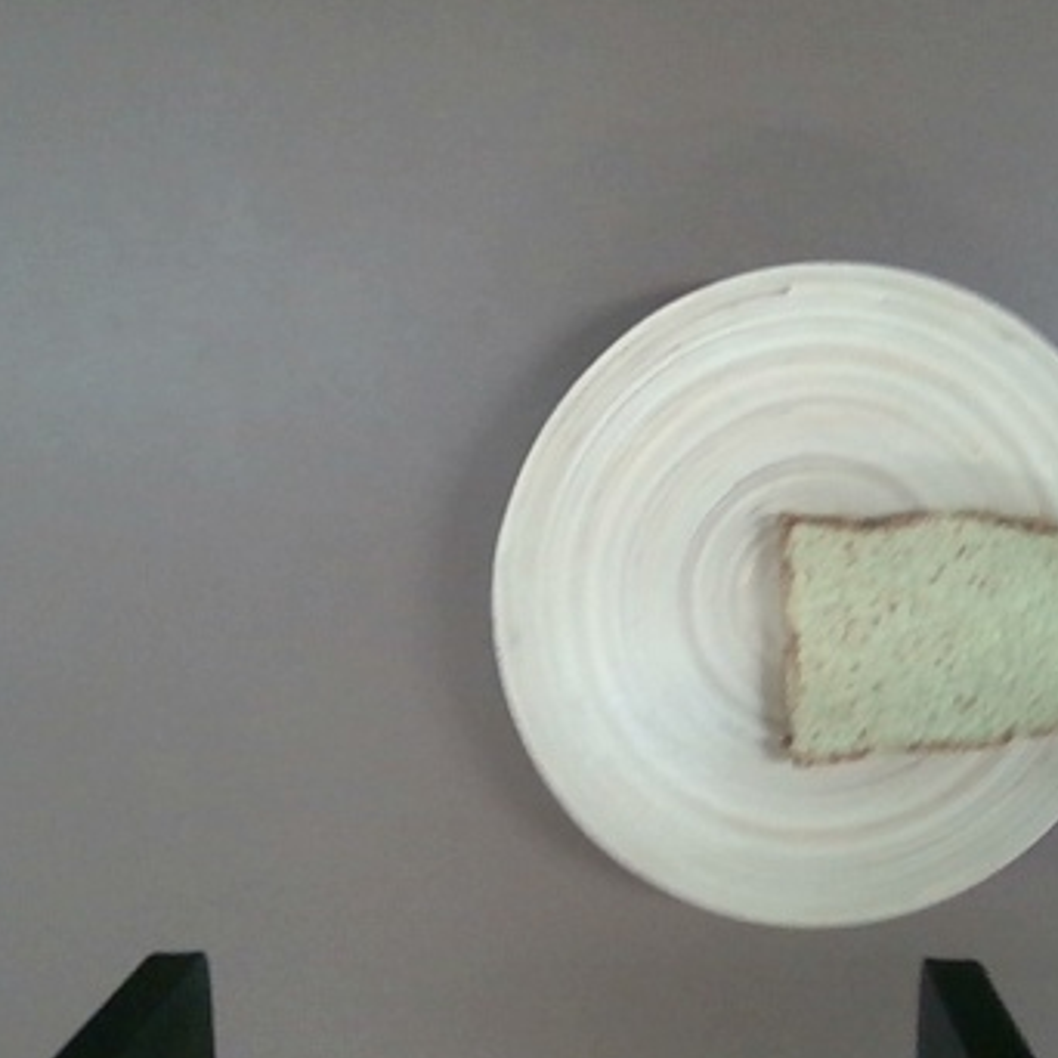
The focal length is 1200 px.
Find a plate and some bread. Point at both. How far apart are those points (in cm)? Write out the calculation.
Plate: at (839, 391), depth ≈ 54.6 cm
Bread: at (945, 626), depth ≈ 55.0 cm
Gap in the image plane ≈ 11.8 cm
Depth gap = 55.0 − 54.6 = 0.4 cm
Distance = √(gap in the image plane² + depth gap²) = √(11.8² + 0.4²) = 11.8 cm
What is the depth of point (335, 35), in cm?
53.3
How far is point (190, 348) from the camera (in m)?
0.548
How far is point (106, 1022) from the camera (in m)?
0.129
